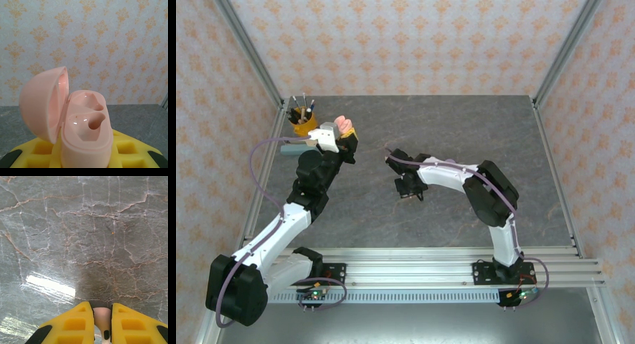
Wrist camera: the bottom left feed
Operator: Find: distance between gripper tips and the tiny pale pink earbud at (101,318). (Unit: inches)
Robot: 0.2 in away.
